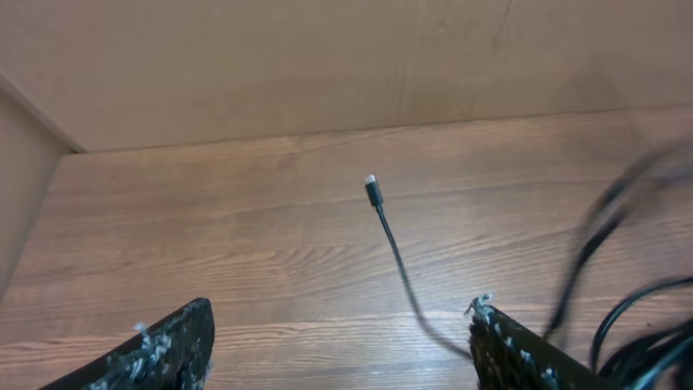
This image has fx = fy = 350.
point (x=455, y=200) observed depth: 652 mm
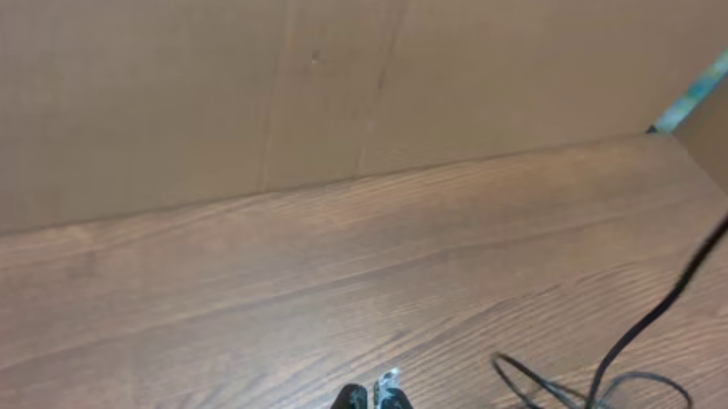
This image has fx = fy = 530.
point (x=112, y=375) observed depth: 565 mm
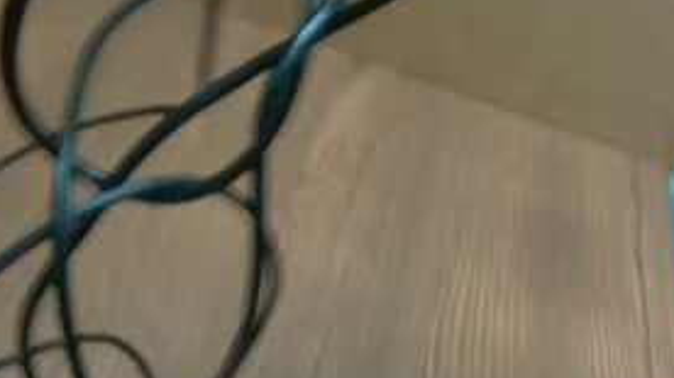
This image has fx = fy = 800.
point (x=306, y=132) observed depth: 892 mm
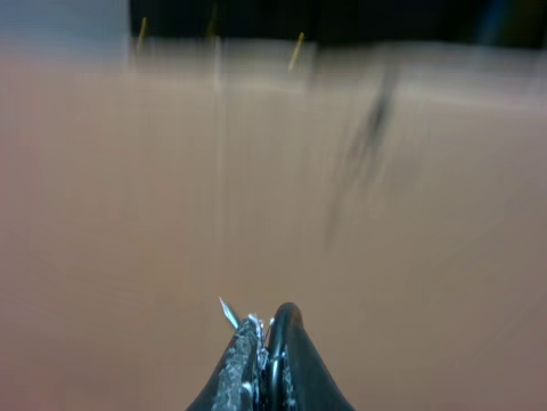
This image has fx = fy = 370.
point (x=83, y=277) observed depth: 759 mm
